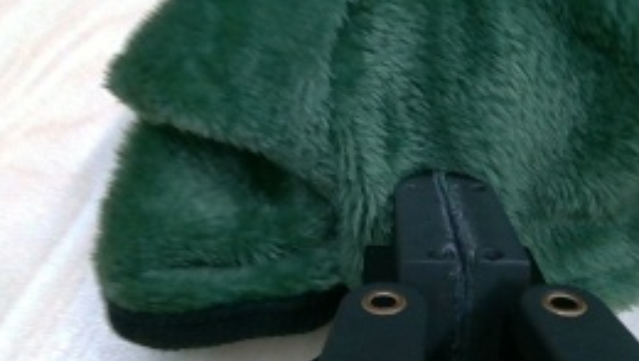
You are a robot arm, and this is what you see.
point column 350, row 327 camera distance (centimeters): 7
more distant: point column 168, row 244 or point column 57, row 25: point column 57, row 25
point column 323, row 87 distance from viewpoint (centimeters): 9
